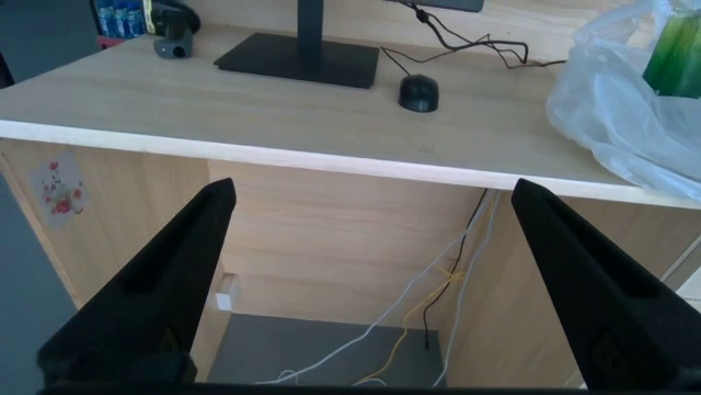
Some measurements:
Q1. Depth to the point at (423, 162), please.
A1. The depth is 33.7 cm.

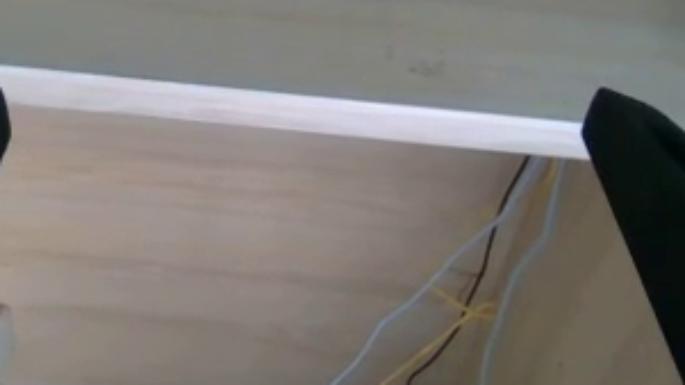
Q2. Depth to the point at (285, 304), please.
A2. The depth is 103.3 cm.

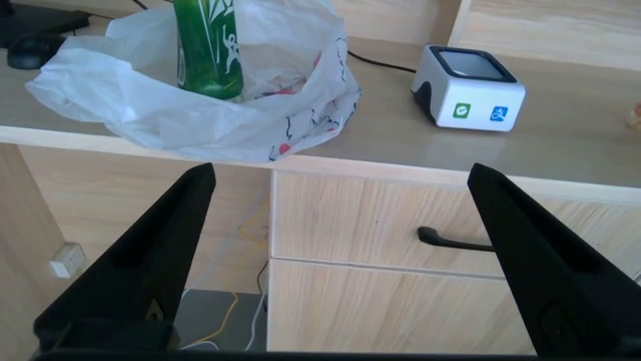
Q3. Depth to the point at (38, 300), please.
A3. The depth is 93.9 cm.

